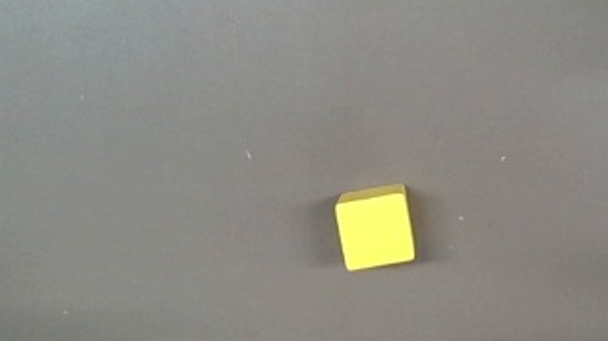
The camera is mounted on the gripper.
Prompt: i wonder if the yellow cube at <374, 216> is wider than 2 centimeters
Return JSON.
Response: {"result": true}

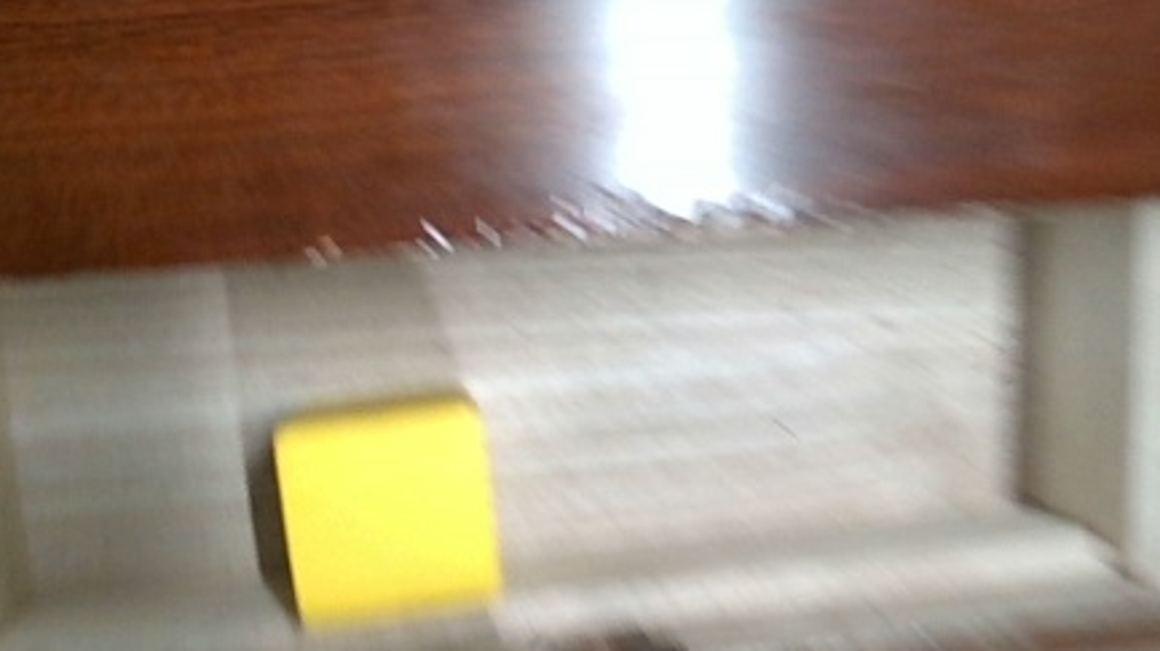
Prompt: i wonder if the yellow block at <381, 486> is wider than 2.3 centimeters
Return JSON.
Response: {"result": true}

